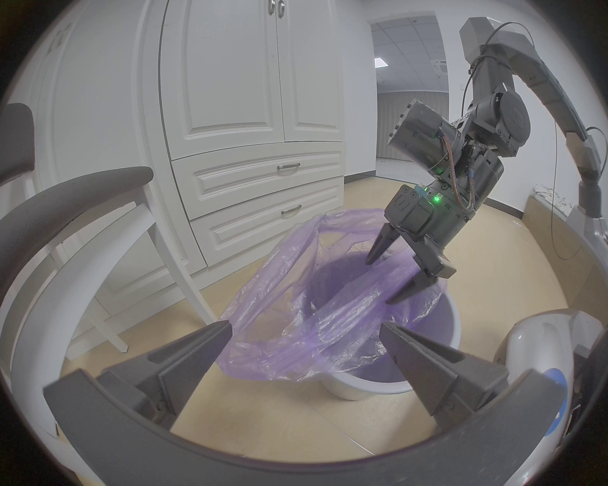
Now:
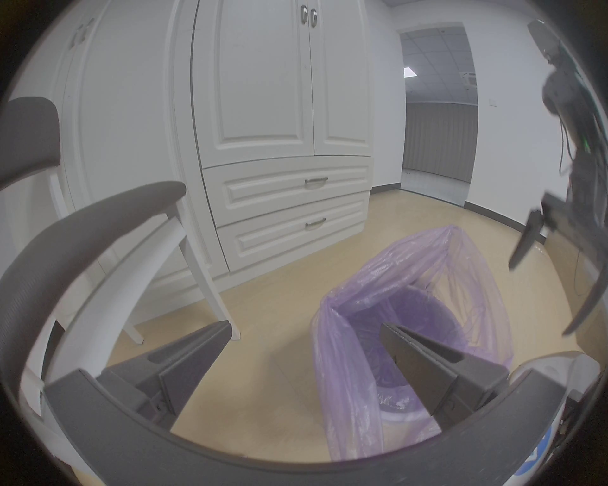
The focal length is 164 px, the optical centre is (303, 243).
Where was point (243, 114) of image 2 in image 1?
[211, 104]
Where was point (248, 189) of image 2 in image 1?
[219, 178]
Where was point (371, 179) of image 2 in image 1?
[344, 165]
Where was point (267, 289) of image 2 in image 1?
[248, 281]
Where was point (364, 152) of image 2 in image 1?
[335, 138]
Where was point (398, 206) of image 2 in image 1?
[374, 192]
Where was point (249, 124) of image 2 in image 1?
[217, 113]
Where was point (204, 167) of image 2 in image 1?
[173, 159]
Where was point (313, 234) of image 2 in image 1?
[290, 222]
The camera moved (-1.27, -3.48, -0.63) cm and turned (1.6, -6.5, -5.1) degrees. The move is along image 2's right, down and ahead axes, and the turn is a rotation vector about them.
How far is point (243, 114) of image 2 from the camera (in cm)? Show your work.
Same point in image 1: (211, 104)
Lens distortion: too large to triangulate
Estimated depth ≈ 38.3 cm
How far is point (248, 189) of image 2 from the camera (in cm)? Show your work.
Same point in image 1: (219, 178)
Lens distortion: too large to triangulate
Estimated depth ≈ 48.8 cm
